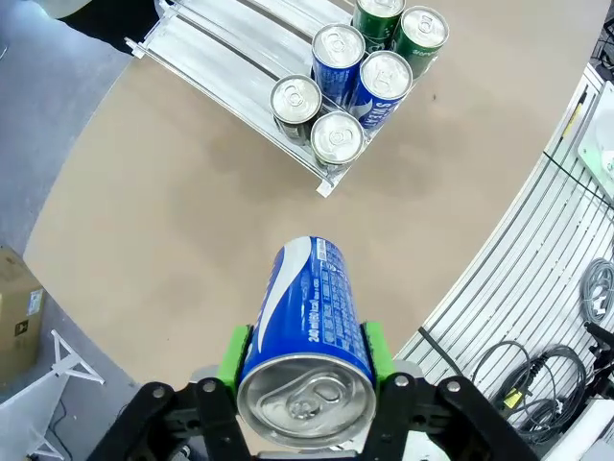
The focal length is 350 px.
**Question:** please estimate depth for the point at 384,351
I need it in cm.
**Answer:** 12

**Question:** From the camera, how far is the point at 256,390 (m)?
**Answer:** 0.11

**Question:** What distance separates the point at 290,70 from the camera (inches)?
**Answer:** 17

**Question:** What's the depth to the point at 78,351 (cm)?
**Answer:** 141

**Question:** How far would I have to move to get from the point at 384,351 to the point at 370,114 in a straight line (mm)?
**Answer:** 298

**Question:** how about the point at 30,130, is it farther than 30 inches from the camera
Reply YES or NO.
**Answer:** YES

